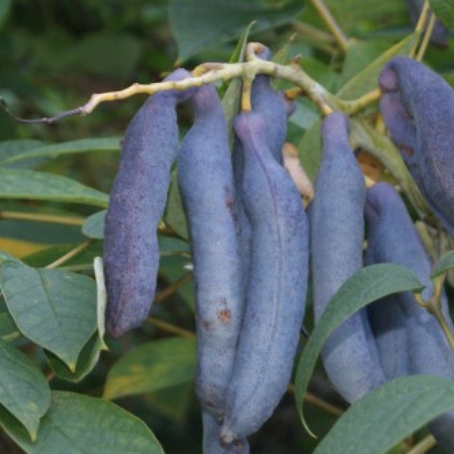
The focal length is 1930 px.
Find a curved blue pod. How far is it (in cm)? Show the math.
Pixel: (265, 283)
Endpoints: (260, 427), (263, 114)
Size in pixels = sqrt((263 - 260)^2 + (427 - 114)^2) = 313 px
Real size ≈ 9.6 cm
Distance = focal length * real size / size in pixels = 1930 * 9.6 / 313 = 59.2 cm
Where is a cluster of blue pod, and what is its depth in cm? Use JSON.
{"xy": [294, 249], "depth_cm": 59.9}
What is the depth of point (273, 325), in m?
0.59
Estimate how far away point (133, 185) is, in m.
0.59
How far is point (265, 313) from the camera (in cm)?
59.0
